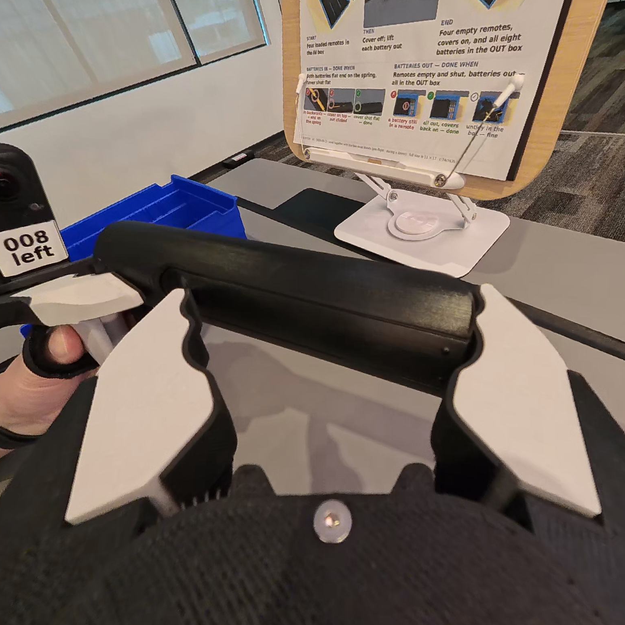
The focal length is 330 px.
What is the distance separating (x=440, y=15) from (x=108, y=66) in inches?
116.63

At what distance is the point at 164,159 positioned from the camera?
2718mm

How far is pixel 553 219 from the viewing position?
1.47 m

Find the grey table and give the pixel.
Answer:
(580, 284)

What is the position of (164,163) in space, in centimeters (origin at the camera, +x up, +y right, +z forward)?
(123.5, -120.3, 272.7)

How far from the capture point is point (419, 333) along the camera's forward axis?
3.93 inches

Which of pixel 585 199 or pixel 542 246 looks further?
pixel 585 199

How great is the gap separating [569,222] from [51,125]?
312.8 cm

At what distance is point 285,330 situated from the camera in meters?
0.12

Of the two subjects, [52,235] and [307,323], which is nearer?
[307,323]

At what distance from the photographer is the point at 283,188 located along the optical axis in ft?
2.22

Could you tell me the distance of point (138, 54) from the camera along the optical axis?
238.8 cm

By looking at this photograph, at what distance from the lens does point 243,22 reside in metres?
2.71

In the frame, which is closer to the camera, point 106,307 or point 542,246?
point 106,307

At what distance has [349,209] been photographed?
56.3 cm

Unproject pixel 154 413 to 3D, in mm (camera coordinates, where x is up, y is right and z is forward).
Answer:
(-22, -34, 76)

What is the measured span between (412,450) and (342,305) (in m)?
0.21

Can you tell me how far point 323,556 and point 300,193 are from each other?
665mm
